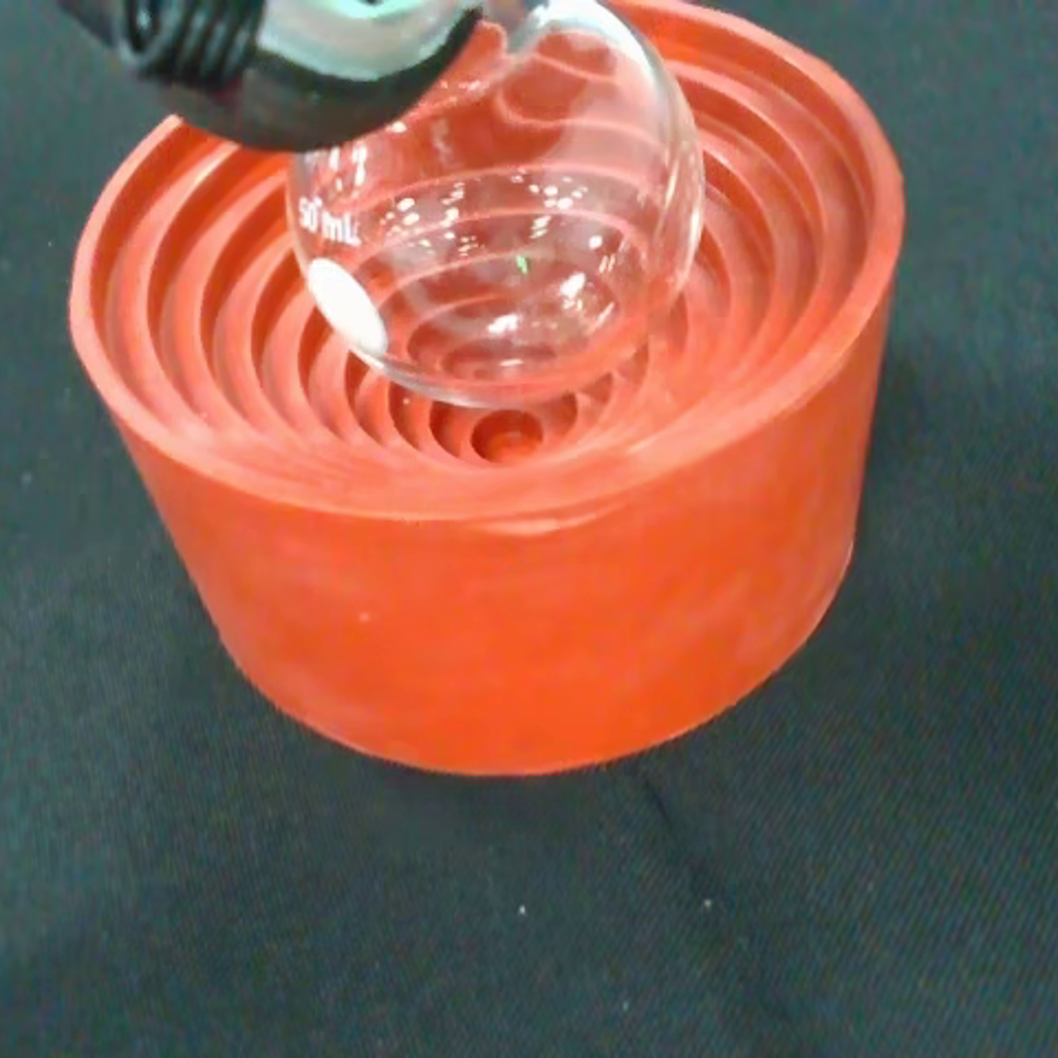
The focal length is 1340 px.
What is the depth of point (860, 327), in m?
0.136
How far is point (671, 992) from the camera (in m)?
0.144
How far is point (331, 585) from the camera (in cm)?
13.9
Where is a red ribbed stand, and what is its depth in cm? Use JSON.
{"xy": [538, 589], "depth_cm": 13.5}
